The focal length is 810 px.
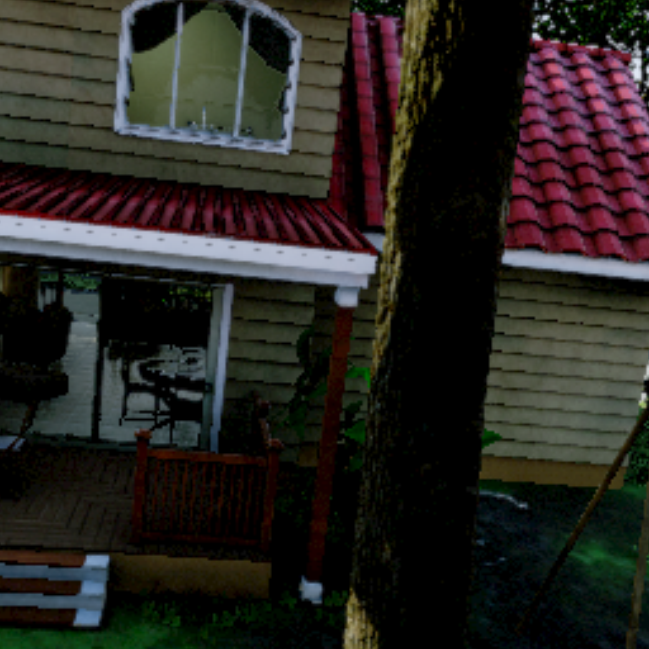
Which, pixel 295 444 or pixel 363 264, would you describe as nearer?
pixel 363 264

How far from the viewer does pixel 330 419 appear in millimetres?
6993

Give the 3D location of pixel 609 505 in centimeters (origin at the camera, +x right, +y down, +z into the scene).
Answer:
(389, 249, 1114)

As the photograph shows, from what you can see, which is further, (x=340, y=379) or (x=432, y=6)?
(x=340, y=379)

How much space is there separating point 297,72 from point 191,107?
329 centimetres

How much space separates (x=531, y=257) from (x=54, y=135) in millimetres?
6078

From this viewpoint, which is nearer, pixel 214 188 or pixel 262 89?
pixel 214 188

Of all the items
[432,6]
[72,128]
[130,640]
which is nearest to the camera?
[432,6]

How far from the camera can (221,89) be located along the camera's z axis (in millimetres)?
12249

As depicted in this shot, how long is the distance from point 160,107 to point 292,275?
6567 mm

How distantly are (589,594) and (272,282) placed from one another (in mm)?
4865

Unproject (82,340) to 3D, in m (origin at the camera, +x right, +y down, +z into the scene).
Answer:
(-5.07, 0.36, 16.79)

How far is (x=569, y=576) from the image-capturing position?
27.9ft

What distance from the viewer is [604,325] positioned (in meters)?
11.6

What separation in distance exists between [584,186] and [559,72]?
261 cm

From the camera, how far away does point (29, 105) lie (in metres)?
9.06

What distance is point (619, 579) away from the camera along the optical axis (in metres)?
8.59

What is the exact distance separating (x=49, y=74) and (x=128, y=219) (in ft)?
11.7

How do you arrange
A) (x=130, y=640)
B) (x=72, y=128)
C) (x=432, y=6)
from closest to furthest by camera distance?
1. (x=432, y=6)
2. (x=130, y=640)
3. (x=72, y=128)

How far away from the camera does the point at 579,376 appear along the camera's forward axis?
11.6 meters

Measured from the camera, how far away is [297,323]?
982 cm

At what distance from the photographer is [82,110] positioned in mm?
9146

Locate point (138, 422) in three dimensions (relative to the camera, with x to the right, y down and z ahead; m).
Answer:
(-2.58, 1.36, 11.05)
